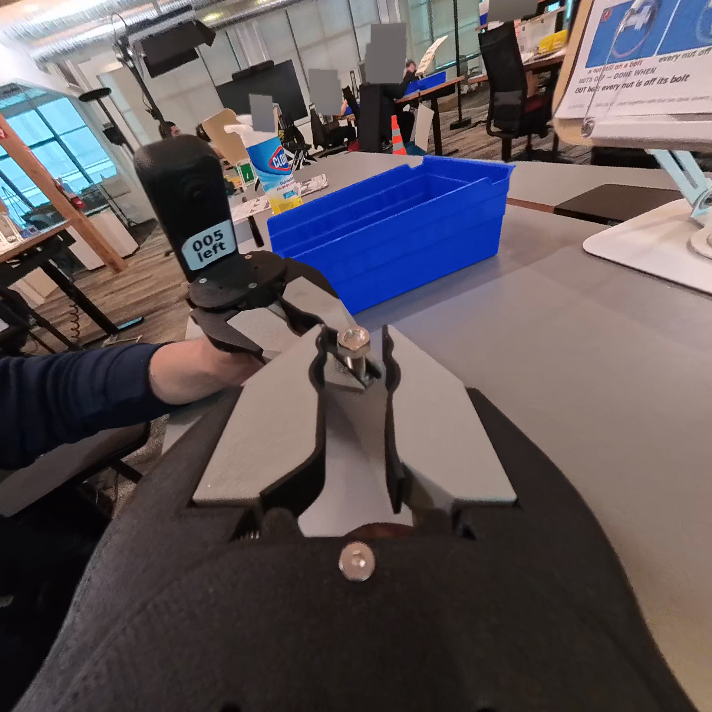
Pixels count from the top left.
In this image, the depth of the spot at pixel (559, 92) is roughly 30.6cm.
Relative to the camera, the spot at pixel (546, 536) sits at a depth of 5.7cm.
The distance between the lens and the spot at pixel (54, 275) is 231.3cm.
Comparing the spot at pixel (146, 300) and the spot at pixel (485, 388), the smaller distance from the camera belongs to the spot at pixel (485, 388).
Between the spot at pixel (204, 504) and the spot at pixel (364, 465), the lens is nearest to the spot at pixel (204, 504).
